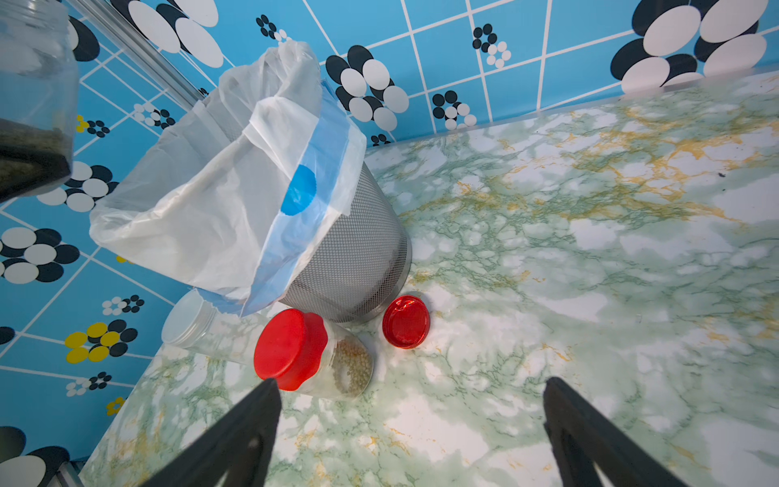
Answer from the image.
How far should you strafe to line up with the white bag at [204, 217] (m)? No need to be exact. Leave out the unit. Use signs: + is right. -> -0.14
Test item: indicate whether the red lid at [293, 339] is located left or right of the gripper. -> left
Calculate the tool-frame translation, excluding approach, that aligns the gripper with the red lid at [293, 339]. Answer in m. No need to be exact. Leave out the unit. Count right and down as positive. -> [-0.11, 0.11]
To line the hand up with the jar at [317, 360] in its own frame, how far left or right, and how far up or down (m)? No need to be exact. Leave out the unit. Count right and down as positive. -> [-0.09, 0.13]
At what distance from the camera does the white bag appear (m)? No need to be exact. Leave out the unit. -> 0.19
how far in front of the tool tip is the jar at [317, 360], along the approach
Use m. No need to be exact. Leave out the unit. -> 0.13
